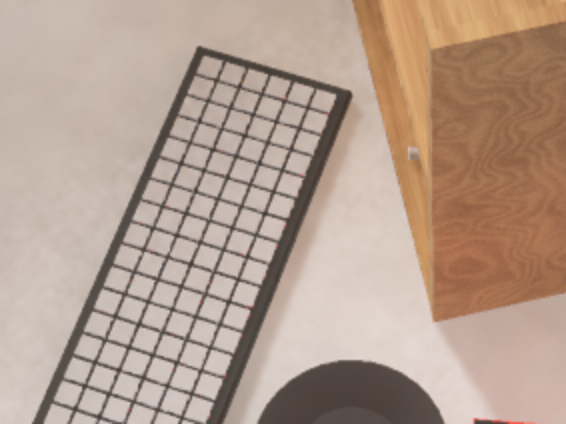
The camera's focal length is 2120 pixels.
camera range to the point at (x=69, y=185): 5 feet.
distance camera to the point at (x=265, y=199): 5 feet.
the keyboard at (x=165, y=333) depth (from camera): 5 feet.
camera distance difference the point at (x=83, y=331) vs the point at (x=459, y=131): 1 foot.
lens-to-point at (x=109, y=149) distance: 5 feet.
